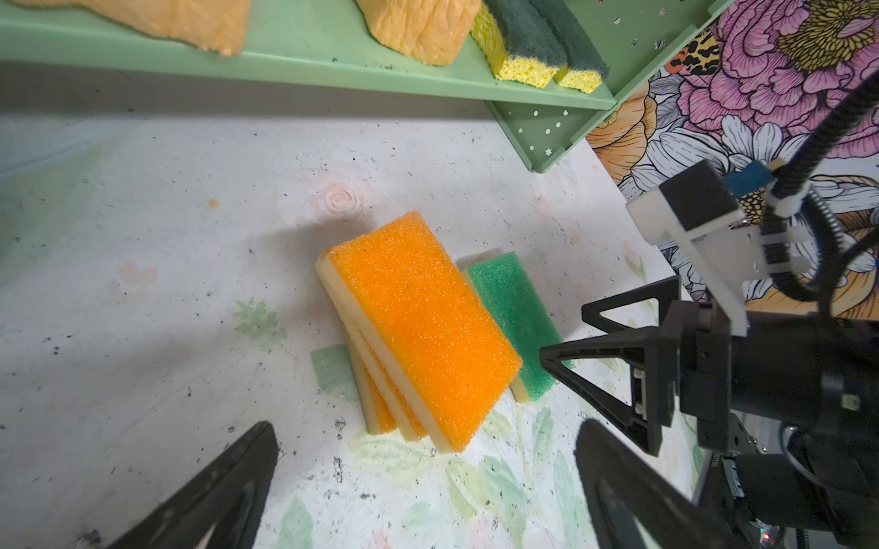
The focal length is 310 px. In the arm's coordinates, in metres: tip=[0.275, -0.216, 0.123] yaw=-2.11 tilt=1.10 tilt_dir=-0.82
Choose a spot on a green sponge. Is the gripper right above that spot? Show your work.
Green sponge: pixel (499, 279)
Spot straight below the gripper: (331, 459)
Offset right in the picture ≈ 0.127 m
Offset up in the picture ≈ 0.135 m
Picture right, in the arm's axes = (cos(yaw), sin(yaw)) = (cos(-2.11), sin(-2.11)) = (-0.513, -0.858)
Picture up, in the arm's axes = (-sin(yaw), cos(yaw)) = (0.858, -0.513)
Move = offset right × picture right + offset up × picture up = 0.127 × (-0.513, -0.858) + 0.135 × (0.858, -0.513) = (0.051, -0.178) m
Target = tip + move = (0.275, -0.216) + (0.051, -0.178) = (0.326, -0.394) m
Distance to move = √(0.051² + (-0.178)²) = 0.185 m
Lined up (within 0.02 m)? 0.185 ≥ 0.02, so no
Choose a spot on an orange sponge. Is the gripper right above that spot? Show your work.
Orange sponge: pixel (377, 414)
Spot straight below the gripper: (331, 459)
Offset right in the picture ≈ 0.019 m
Offset up in the picture ≈ 0.022 m
Picture right, in the arm's axes = (cos(yaw), sin(yaw)) = (cos(-2.11), sin(-2.11)) = (-0.513, -0.858)
Picture up, in the arm's axes = (-sin(yaw), cos(yaw)) = (0.858, -0.513)
Move = offset right × picture right + offset up × picture up = 0.019 × (-0.513, -0.858) + 0.022 × (0.858, -0.513) = (0.009, -0.028) m
Target = tip + move = (0.275, -0.216) + (0.009, -0.028) = (0.284, -0.244) m
Distance to move = √(0.009² + (-0.028)²) = 0.029 m
Lined up (within 0.02 m)? 0.029 ≥ 0.02, so no
